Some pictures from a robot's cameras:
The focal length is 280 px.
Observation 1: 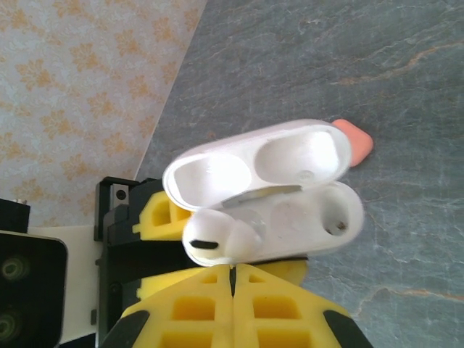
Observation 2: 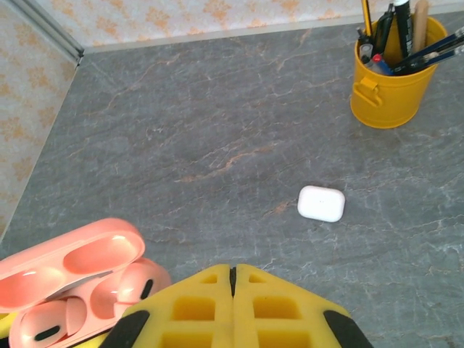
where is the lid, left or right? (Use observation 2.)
left
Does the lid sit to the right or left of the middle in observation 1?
right
